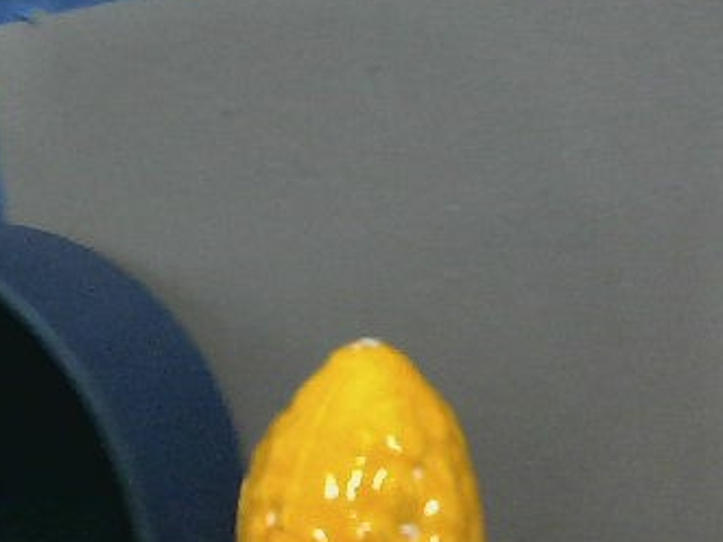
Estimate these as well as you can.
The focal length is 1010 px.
[request] So how far away from us is point (374, 215) in this picture?
[a] 59 centimeters
[b] 6 centimeters
[c] 28 centimeters
[d] 13 centimeters
[reply] [c] 28 centimeters
[request] what is distance of point (719, 285) to the camera
[a] 38 centimeters
[b] 27 centimeters
[c] 19 centimeters
[reply] [b] 27 centimeters
[request] Which is closest to the camera between point (451, 516) and point (612, 16)?
[a] point (451, 516)
[b] point (612, 16)
[reply] [a] point (451, 516)
[request] i need the depth for point (66, 12)
[a] 8 centimeters
[b] 16 centimeters
[c] 30 centimeters
[reply] [c] 30 centimeters
[request] How far does the camera sit from point (505, 3)?
[a] 27 centimeters
[b] 53 centimeters
[reply] [a] 27 centimeters
[request] camera to point (558, 477) distance pls
[a] 18 centimeters
[b] 42 centimeters
[c] 28 centimeters
[d] 12 centimeters
[reply] [c] 28 centimeters
